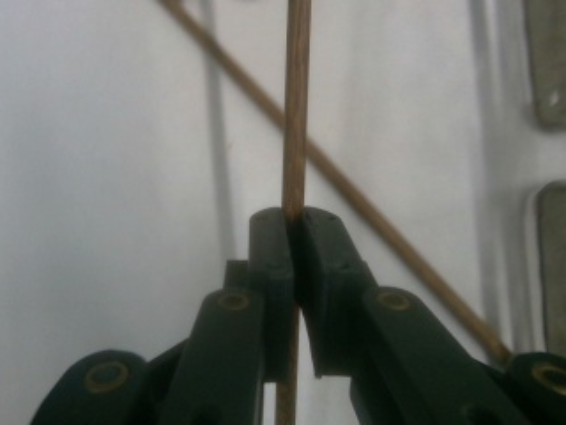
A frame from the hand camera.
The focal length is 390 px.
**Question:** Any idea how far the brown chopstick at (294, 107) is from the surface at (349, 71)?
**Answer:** Approximately 8.1 centimeters.

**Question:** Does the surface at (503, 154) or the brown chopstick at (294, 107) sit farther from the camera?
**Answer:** The surface at (503, 154).

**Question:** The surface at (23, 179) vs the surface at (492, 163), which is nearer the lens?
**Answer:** The surface at (23, 179).

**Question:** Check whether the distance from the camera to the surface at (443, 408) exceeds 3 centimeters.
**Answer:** Yes.

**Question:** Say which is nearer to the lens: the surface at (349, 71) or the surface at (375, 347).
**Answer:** The surface at (375, 347).

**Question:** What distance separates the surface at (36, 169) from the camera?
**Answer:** Approximately 14.7 centimeters.

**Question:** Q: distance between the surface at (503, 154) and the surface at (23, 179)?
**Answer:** Approximately 20.4 centimeters.

